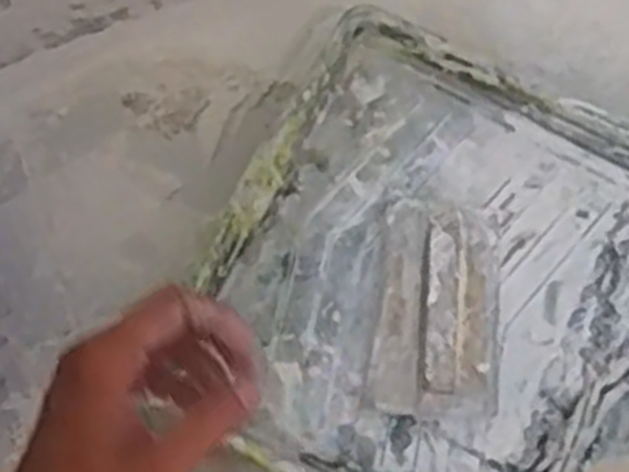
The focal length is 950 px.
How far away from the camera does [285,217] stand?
0.591m

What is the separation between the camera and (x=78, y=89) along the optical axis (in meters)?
0.673

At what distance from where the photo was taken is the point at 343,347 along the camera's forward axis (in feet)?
1.880

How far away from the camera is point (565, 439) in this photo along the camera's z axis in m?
0.581

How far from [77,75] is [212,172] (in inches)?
4.87

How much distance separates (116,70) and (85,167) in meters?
0.074

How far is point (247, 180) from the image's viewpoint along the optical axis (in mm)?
565

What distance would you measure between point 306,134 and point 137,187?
130mm

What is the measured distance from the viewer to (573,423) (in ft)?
1.923

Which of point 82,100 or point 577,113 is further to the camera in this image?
point 82,100

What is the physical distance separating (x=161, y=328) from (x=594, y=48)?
0.399 m

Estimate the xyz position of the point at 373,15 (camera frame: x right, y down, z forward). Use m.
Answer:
(0.037, -0.139, 0.600)

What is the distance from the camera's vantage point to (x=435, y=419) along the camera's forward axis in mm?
566

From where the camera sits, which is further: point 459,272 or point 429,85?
point 429,85

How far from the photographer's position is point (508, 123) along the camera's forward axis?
0.614 m

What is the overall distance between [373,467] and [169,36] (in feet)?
1.100

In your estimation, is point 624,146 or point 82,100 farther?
point 82,100

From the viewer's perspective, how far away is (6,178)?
647 millimetres

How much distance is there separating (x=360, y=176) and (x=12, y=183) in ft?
0.781

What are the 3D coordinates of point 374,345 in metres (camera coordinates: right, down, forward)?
(0.035, 0.064, 0.557)

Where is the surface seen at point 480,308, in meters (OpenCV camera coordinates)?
(0.099, 0.044, 0.566)
